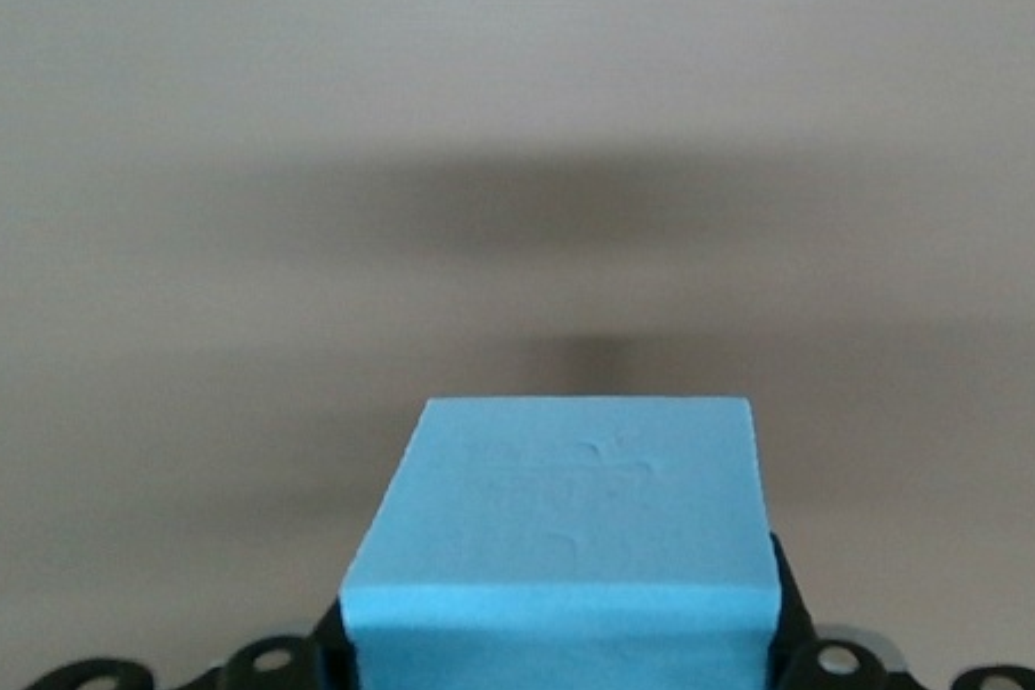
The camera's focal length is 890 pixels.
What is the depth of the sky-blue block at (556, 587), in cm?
12.1
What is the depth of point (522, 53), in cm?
23.6
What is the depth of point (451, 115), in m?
0.239
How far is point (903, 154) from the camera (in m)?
0.251
